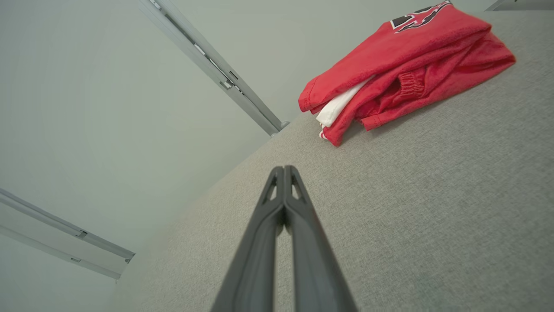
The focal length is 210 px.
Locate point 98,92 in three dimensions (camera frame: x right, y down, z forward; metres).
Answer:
(-0.573, -0.192, 0.662)

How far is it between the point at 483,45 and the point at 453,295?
0.744ft

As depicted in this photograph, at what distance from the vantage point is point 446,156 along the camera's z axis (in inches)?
7.38

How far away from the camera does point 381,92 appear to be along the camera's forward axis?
0.24m

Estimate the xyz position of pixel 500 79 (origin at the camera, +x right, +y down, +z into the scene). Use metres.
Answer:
(0.213, -0.071, 0.197)

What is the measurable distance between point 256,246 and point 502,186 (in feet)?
0.62

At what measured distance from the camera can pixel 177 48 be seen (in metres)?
0.63

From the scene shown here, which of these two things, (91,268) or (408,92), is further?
(91,268)

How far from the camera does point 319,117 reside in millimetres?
285

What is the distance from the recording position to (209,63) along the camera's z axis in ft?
2.17

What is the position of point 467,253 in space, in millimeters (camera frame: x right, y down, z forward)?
(129, 68, 141)

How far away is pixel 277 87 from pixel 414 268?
2.153ft

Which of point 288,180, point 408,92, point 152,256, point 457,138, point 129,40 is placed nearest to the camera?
point 288,180

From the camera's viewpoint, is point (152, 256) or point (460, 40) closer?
point (460, 40)

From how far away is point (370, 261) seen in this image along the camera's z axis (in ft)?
0.58

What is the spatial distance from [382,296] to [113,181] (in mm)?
977

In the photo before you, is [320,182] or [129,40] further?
[129,40]

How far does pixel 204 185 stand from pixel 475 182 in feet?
2.77

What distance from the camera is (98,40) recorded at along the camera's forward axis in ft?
1.95

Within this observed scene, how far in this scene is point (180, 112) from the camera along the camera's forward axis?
0.72m

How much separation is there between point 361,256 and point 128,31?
0.78 metres

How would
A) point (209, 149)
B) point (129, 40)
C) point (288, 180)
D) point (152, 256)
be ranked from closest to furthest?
point (288, 180) < point (152, 256) < point (129, 40) < point (209, 149)

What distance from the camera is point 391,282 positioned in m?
0.16
